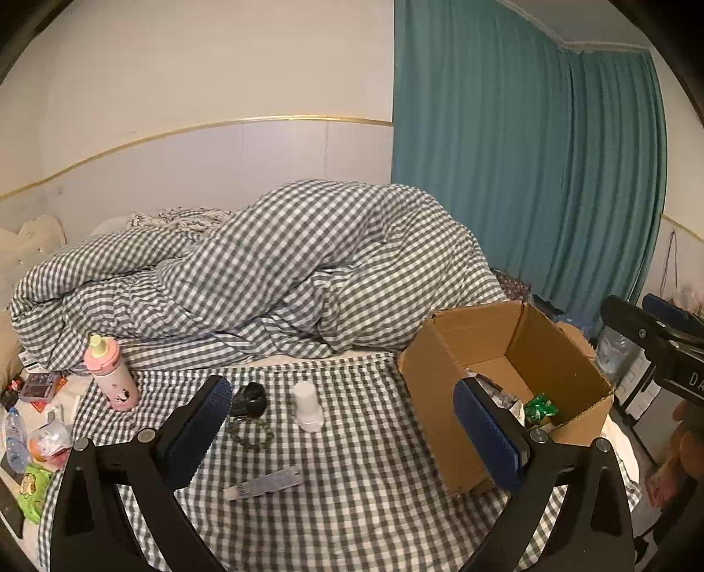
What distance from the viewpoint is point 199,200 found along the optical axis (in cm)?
112.1

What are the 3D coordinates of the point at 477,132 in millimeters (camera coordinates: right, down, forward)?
(821, -1021, 1256)

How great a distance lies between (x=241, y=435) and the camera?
390 millimetres

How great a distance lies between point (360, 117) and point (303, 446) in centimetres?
133.1

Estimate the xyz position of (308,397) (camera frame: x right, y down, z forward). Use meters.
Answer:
(-0.048, 0.138, 0.371)

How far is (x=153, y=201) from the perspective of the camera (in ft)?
3.45

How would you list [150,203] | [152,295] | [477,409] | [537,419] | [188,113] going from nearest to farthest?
[477,409] → [537,419] → [152,295] → [188,113] → [150,203]

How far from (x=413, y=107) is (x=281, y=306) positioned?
1.29 metres

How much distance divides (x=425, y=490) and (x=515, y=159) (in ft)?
6.37

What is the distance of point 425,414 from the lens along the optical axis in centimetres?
36.2

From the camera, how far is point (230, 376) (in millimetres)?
500

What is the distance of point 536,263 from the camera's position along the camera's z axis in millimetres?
1829

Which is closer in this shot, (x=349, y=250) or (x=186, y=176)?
(x=349, y=250)

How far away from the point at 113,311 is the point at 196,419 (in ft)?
1.84

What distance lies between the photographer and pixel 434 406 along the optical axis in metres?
0.35

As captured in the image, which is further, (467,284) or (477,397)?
(467,284)

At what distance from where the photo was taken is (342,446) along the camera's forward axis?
0.38 metres

